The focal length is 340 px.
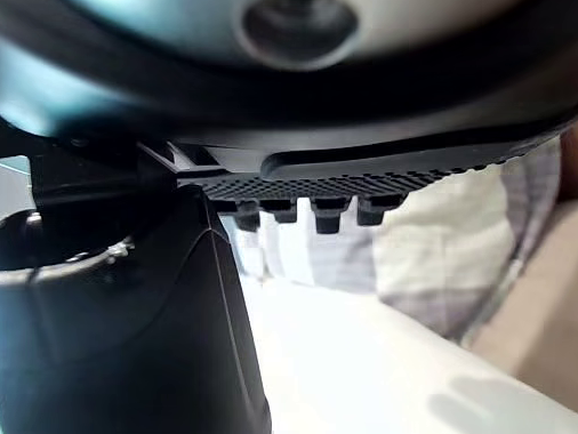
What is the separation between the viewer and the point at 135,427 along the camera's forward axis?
0.051 m

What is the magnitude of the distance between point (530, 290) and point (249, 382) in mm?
324

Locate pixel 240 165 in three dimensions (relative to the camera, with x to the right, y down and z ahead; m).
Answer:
(-0.010, -0.011, 0.071)

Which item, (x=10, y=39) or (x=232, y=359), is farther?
(x=232, y=359)

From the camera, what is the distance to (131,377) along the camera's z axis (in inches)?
2.00

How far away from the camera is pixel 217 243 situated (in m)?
0.065

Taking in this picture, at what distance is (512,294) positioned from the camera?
316 mm

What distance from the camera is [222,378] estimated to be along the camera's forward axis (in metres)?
0.062

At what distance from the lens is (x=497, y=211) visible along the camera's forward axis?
12.63 inches

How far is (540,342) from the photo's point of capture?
27.3 centimetres

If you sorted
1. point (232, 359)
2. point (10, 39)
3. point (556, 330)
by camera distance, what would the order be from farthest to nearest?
point (556, 330), point (232, 359), point (10, 39)

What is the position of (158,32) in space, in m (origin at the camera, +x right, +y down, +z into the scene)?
(-0.017, -0.024, 0.046)

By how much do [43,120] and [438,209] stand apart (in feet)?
1.047

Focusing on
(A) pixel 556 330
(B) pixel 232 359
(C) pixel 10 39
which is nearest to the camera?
(C) pixel 10 39

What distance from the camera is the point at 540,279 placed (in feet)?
1.018

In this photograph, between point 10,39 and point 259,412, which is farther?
point 259,412

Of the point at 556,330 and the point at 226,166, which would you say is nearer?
the point at 226,166

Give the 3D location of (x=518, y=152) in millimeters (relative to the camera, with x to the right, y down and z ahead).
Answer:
(44, -12, 70)

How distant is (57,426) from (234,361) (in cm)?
3.0

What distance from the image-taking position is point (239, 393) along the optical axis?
0.215 feet

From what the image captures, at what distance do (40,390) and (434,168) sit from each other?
0.265 ft

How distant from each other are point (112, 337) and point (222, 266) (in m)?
0.022
